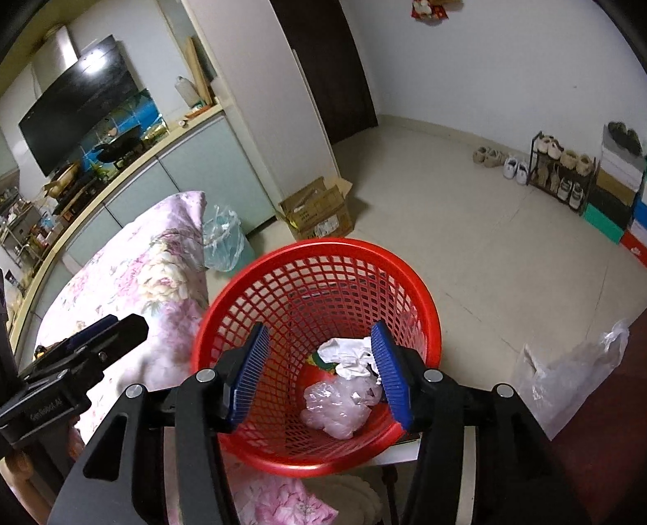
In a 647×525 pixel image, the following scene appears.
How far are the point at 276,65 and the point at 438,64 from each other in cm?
122.3

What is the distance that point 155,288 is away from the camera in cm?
26.1

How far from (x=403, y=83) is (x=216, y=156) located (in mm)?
1568

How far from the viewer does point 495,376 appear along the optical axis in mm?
606

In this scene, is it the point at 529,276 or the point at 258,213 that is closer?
the point at 529,276

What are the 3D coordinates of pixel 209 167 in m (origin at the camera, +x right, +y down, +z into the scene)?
(-0.556, -0.470, 1.095)

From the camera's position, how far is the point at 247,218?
1.37m

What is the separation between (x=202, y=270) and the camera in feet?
1.23

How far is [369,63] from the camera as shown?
65.64 inches

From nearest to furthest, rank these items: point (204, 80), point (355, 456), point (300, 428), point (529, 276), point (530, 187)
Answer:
point (355, 456), point (300, 428), point (529, 276), point (204, 80), point (530, 187)

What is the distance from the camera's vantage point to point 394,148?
1.70 meters

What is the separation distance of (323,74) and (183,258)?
2.01 meters

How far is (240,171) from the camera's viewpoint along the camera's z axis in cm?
119.6

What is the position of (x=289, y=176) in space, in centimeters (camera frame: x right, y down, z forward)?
(-15.2, -38.7, 108.5)

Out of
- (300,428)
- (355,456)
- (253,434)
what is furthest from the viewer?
(300,428)

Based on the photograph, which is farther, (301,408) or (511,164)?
(511,164)

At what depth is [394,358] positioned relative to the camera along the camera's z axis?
8.7 cm

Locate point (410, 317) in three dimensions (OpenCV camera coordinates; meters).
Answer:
(0.071, 0.045, 0.196)

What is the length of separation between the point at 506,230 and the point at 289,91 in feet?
3.69

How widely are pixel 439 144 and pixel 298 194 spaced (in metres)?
1.19

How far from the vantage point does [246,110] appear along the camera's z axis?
0.82 metres

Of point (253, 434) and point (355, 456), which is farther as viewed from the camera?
point (253, 434)

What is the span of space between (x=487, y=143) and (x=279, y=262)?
1821 mm
